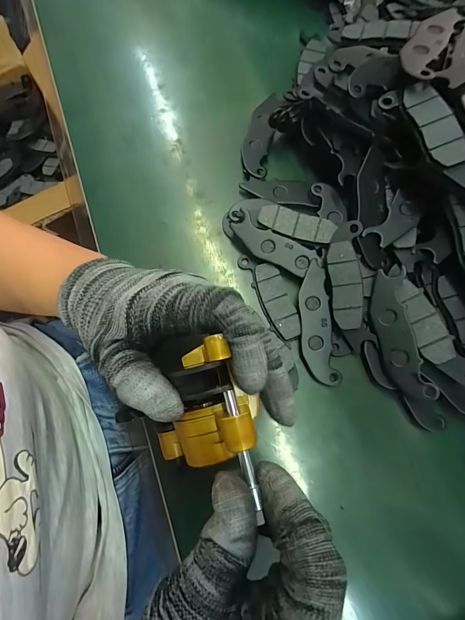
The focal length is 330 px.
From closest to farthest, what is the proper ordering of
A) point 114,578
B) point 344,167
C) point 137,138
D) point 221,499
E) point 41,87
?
point 221,499, point 114,578, point 344,167, point 137,138, point 41,87

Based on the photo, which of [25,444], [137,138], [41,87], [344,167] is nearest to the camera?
[25,444]

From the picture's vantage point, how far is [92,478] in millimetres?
241

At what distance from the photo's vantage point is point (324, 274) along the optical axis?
28.4 cm

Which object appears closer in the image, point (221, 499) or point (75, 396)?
point (221, 499)

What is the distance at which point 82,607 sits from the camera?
0.221 metres

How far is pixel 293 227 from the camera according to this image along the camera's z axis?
0.294 meters

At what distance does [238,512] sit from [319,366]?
16.1cm

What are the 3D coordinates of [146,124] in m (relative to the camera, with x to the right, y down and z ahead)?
(-0.090, -0.194, 0.345)

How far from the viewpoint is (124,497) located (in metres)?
0.250

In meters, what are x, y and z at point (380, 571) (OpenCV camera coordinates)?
(0.281, 0.497, 0.610)

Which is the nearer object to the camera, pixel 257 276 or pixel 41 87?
pixel 257 276

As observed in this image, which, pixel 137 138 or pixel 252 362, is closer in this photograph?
pixel 252 362

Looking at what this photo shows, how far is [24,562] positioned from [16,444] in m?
0.053

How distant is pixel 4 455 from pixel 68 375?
12.4 cm

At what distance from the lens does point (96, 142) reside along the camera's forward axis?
1.134ft

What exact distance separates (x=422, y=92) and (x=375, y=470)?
2.663 feet

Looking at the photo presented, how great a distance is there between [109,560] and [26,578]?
10.8 centimetres

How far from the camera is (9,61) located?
536 millimetres

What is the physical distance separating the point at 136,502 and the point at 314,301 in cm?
22.4

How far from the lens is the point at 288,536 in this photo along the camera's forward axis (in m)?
0.125

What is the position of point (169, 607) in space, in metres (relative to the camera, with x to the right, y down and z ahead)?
(-0.025, 0.120, 0.128)

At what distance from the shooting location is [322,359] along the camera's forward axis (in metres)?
0.273
